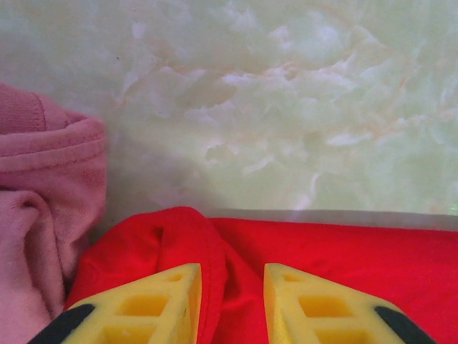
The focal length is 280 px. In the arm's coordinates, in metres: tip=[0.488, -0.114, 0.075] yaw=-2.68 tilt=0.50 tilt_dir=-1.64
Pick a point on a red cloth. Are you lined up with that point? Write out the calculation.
Red cloth: at (408, 268)
Spot straight below the gripper: (214, 234)
Offset right in the image ≈ 0.120 m
Offset up in the image ≈ -0.033 m
Image right, in the arm's axes = (cos(yaw), sin(yaw)) = (cos(-2.68), sin(-2.68)) = (-0.895, -0.445)
Image up, in the arm's axes = (-sin(yaw), cos(yaw)) = (0.445, -0.895)
Move = offset right * image right + offset up * image up = 0.120 * (-0.895, -0.445) + (-0.033) * (0.445, -0.895) = (-0.122, -0.024) m
Target = tip + move = (0.488, -0.114) + (-0.122, -0.024) = (0.366, -0.138) m
Length of the move = sqrt((-0.122)^2 + (-0.024)^2) = 0.124 m
Lined up (within 0.02 m)? 0.124 >= 0.02, so no
